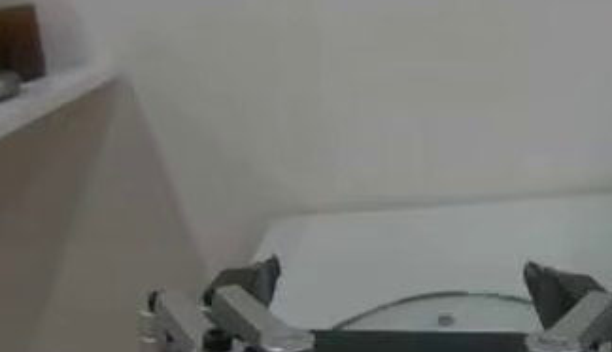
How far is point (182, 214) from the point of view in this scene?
0.799m

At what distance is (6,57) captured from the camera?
0.704 metres

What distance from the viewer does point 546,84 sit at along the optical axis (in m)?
0.637

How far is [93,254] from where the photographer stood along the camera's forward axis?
85.0cm

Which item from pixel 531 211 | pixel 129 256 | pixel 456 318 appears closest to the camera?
pixel 456 318

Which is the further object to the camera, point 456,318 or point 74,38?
point 74,38

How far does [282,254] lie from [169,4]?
30.4 cm

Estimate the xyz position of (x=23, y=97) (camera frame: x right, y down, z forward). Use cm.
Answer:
(-28.1, -8.0, 65.4)

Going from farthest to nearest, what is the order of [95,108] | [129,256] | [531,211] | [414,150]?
[129,256] > [95,108] > [414,150] > [531,211]

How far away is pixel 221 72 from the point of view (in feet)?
2.360

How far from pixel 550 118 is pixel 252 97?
336mm

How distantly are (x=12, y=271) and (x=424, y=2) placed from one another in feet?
2.124

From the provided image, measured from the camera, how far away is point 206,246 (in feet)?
2.651

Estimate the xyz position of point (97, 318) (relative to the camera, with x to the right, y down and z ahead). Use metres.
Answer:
(-0.276, 0.188, 0.888)

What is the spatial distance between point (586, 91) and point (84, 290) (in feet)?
2.234

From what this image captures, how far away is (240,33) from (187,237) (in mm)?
270

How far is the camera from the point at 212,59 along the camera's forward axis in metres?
0.716

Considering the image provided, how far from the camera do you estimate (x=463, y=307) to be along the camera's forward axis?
0.524 metres

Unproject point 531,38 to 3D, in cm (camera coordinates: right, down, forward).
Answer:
(23.8, -14.4, 62.4)

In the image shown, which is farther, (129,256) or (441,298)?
(129,256)

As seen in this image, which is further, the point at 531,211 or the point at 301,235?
the point at 301,235

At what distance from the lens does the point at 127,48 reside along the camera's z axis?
735mm

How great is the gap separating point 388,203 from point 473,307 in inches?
8.84
